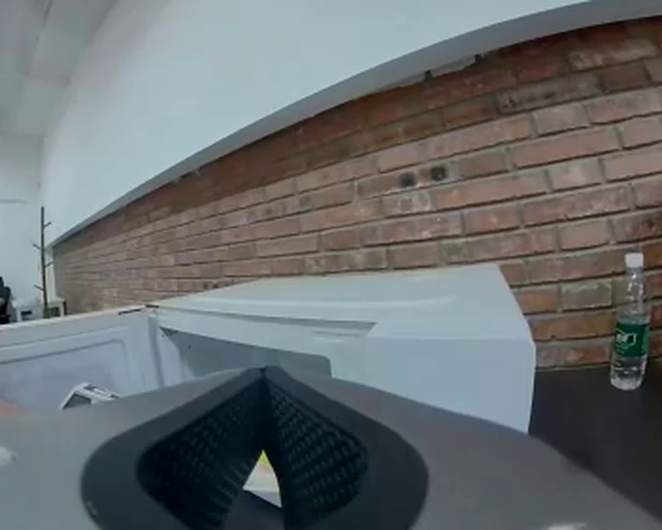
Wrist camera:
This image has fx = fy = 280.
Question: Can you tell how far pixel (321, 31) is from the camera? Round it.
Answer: 55 cm

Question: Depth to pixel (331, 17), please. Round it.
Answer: 54 cm

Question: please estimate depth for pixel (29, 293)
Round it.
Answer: 249 cm

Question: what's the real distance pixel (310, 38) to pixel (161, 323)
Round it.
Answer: 70 cm

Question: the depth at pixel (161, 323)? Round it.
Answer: 36 cm

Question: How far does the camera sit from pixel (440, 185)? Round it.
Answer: 62 cm

